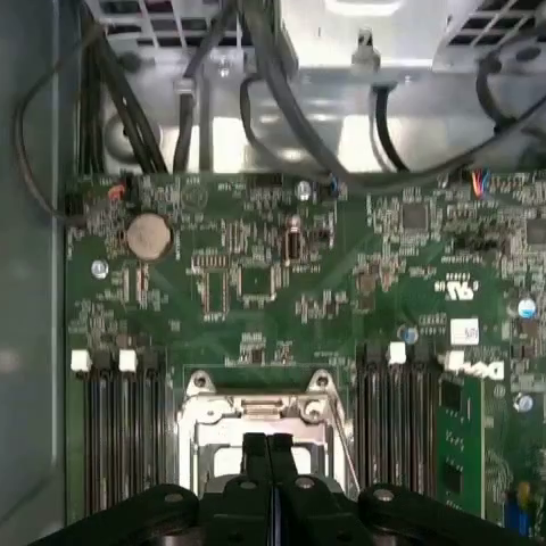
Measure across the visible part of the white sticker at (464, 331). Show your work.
Real size ~ 1.4 cm
Edges: (449, 331), (479, 331)
Apparent size = 479 - 449 = 30 px
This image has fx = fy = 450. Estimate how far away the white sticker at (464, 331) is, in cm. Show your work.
Distance = focal length * real size / apparent size = 450 * 1.4 / 30 = 21.0 cm
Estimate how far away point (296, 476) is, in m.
0.117
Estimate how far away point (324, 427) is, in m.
0.201
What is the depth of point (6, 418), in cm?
16.2
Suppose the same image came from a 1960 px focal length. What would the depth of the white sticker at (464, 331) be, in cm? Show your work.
Distance = focal length * real size / apparent size = 1960 * 1.4 / 30 = 91.5 cm
